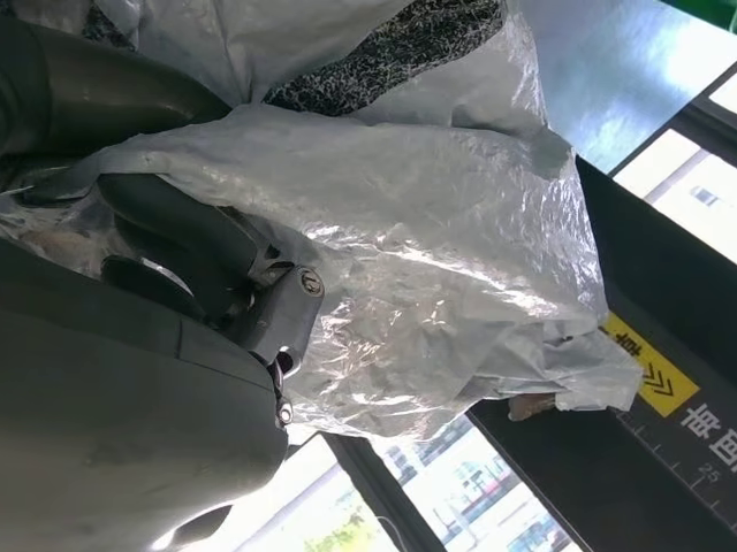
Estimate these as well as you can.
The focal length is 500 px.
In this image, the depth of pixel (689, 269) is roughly 26.1 cm.
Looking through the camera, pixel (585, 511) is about 24.2 cm away.
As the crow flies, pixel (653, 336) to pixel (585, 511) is 9.2 cm.
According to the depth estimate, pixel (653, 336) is 25.6 cm from the camera.
